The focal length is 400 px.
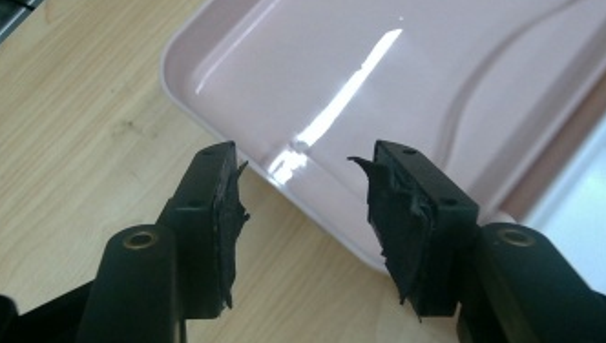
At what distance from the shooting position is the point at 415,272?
8.8 centimetres

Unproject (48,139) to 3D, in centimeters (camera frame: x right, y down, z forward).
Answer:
(-19.3, -2.4, 28.8)

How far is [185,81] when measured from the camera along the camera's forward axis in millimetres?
290

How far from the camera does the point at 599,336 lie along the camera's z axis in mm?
56

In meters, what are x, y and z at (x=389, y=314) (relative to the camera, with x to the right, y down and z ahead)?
(0.057, 0.095, 0.262)

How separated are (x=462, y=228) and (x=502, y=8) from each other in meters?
0.29

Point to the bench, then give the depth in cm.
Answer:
[77,168], 28.3 cm

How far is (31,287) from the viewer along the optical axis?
264mm

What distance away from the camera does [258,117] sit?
0.28 metres

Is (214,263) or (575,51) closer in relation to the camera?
(214,263)

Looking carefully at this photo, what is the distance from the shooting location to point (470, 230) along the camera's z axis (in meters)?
0.08

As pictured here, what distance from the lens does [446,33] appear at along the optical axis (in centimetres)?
30.1

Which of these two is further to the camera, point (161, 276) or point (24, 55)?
point (24, 55)

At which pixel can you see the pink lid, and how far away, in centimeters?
(442, 66), 29.5 centimeters

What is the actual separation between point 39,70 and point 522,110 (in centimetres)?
36.3

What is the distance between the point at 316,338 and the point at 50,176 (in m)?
0.23

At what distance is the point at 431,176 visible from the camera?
94 mm

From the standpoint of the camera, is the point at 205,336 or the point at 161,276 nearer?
the point at 161,276

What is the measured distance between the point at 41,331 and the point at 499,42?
325 mm
